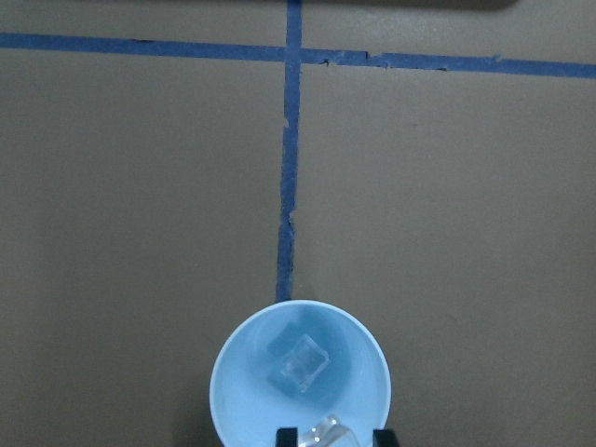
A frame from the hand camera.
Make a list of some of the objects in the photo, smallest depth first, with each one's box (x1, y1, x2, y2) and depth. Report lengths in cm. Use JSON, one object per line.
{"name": "light blue bowl", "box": [210, 301, 391, 447], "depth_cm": 25.3}
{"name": "blue tape", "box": [0, 33, 285, 62], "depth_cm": 26.8}
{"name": "blue tape", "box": [301, 48, 596, 79], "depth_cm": 27.6}
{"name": "blue tape", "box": [276, 0, 302, 302], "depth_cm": 27.7}

